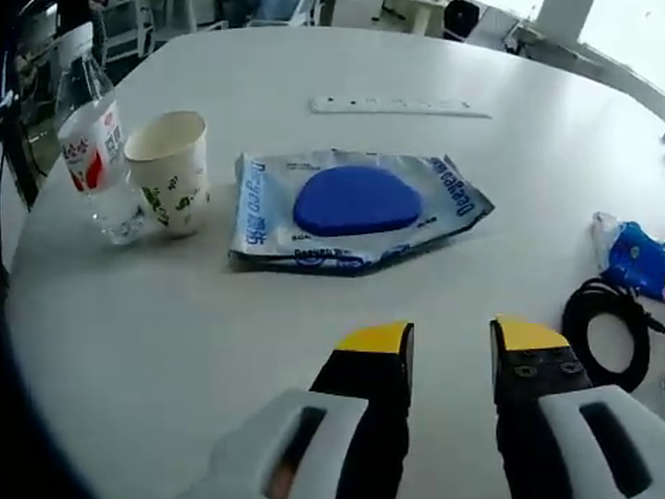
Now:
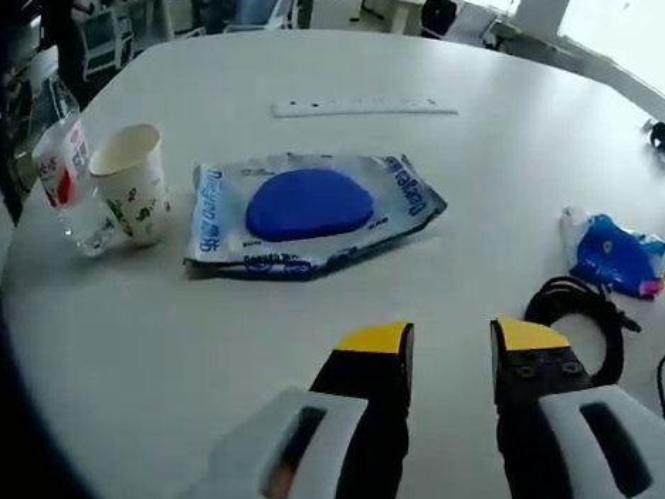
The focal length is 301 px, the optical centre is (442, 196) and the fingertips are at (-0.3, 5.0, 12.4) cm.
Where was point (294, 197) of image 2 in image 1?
[342, 193]
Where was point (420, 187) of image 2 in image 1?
[467, 189]
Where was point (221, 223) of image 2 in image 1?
[268, 216]
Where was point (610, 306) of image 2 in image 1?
[638, 308]
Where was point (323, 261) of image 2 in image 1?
[377, 257]
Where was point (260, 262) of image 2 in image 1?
[311, 257]
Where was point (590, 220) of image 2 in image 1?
[621, 226]
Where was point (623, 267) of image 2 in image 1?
[648, 272]
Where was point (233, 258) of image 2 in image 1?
[282, 252]
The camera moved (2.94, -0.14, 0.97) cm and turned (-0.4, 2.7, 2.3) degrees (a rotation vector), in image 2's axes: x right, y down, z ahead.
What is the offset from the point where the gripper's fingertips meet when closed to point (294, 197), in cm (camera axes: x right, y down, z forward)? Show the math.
Match in image 1: (342, 193)
Lens distortion: too large to triangulate
Depth by eye ≈ 23.1 cm
Right of the camera ≈ -12.5 cm
Down from the camera ≈ 0.1 cm
Offset = (right, down, depth) − fingertips = (-12.5, 0.1, 23.1) − (-0.3, 5.0, 12.4) = (-12.2, -4.9, 10.7) cm
Would closing now pinch that exact spot? no
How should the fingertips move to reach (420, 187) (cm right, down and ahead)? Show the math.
Match in image 1: (467, 189)
Lens distortion: small
Corrected for the turn = (467, 189) rotated by (0.4, -2.7, -2.3) degrees = (452, 186)
Shift in x = 452 − 420 = 32 px
Pixels from centre = 452 − 442 = 10 px
Depth = (focal length × move right − pixels from centre × move ahead) / shift = (301 × 2.94 − 10 × 0.97) / 32 = (884.94 − 9.7) / 32 = 875.24 / 32 = 27.4 cm
Right of the camera = (x − centre x) × depth / focal length = (420 − 442) × 27.4 / 301 = -2.0 cm
Down from the camera = (y − centre y) × depth / focal length = (187 − 196) × 27.4 / 301 = -0.8 cm
Offset = (right, down, depth) − fingertips = (-2.0, -0.8, 27.4) − (-0.3, 5.0, 12.4) = (-1.7, -5.8, 15.0) cm
Would closing now pinch that exact spot? no
